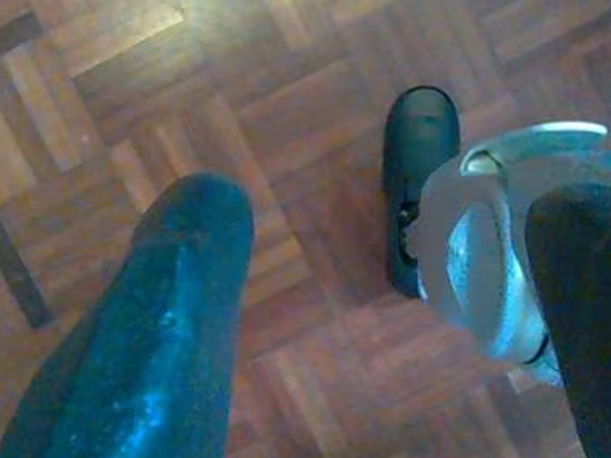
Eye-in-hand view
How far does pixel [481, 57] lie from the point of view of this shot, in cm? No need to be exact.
Depth: 62 centimeters.
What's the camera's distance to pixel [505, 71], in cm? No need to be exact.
Around 62 centimeters.
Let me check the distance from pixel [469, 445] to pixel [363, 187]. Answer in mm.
I'd say 290 millimeters.
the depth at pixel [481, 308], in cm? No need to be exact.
Looks like 26 centimeters.
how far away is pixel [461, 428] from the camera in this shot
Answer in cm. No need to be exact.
Pixel [461, 428] sits about 68 centimeters away.
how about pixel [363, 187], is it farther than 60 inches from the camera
no
